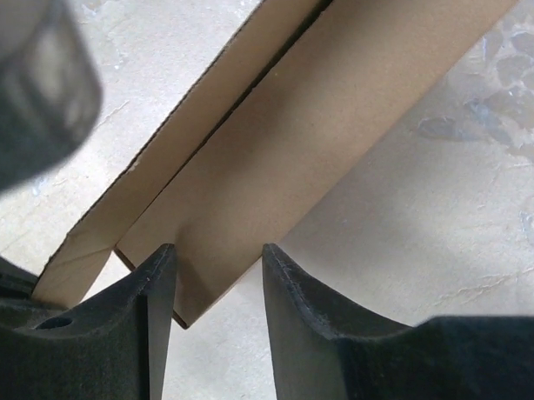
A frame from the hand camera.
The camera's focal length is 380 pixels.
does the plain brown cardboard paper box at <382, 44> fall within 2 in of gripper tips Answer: no
